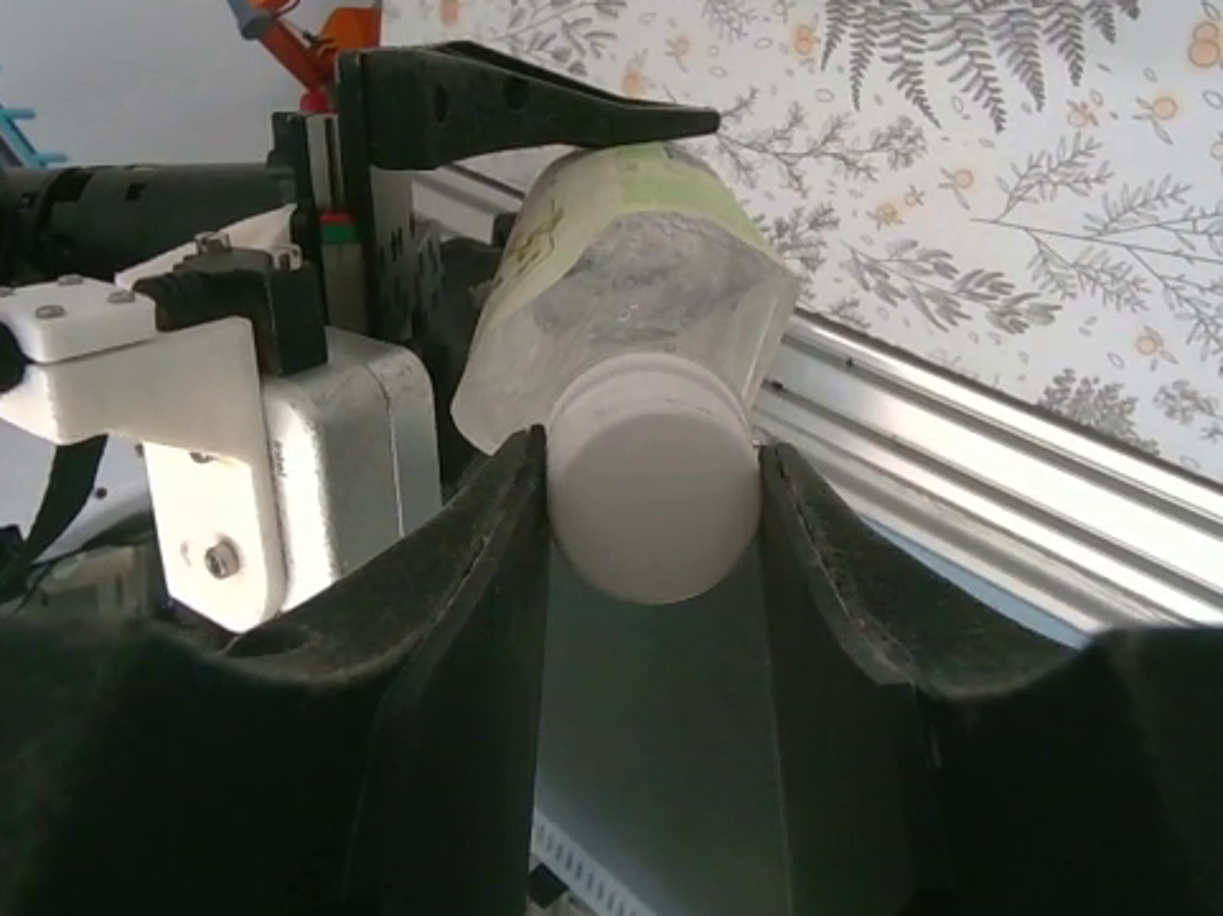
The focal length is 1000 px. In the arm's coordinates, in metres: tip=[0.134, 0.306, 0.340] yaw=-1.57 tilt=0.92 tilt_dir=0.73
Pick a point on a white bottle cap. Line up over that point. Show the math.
White bottle cap: pixel (654, 482)
Where the gripper would land: (659, 458)
Error right in the image ≈ 0.009 m
Error up in the image ≈ 0.003 m
Image right, in the arm's axes = (cos(yaw), sin(yaw)) = (cos(-1.57), sin(-1.57)) = (0.001, -1.000)
Image up, in the arm's axes = (-sin(yaw), cos(yaw)) = (1.000, 0.001)
Move = error right * image right + error up * image up = 0.009 * (0.001, -1.000) + 0.003 * (1.000, 0.001) = (0.003, -0.009) m
Goal = tip + move = (0.134, 0.306) + (0.003, -0.009) = (0.137, 0.297) m
Length of the move = sqrt(0.003^2 + (-0.009)^2) = 0.009 m
Lined up already (within 0.02 m)? 0.009 < 0.02, so yes
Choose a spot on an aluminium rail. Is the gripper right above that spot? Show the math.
Aluminium rail: pixel (1074, 489)
Where the gripper would land: (659, 458)
Error right in the image ≈ -0.049 m, after correcting for the viewing angle (in raw pixels, the point is right of the landing spot)
Error up in the image ≈ -0.120 m
Image right, in the arm's axes = (cos(yaw), sin(yaw)) = (cos(-1.57), sin(-1.57)) = (0.001, -1.000)
Image up, in the arm's axes = (-sin(yaw), cos(yaw)) = (1.000, 0.001)
Move = error right * image right + error up * image up = -0.049 * (0.001, -1.000) + (-0.120) * (1.000, 0.001) = (-0.120, 0.049) m
Goal = tip + move = (0.134, 0.306) + (-0.120, 0.049) = (0.014, 0.355) m
Length of the move = sqrt((-0.120)^2 + 0.049^2) = 0.130 m
Lined up (within 0.02 m)? 0.130 >= 0.02, so no
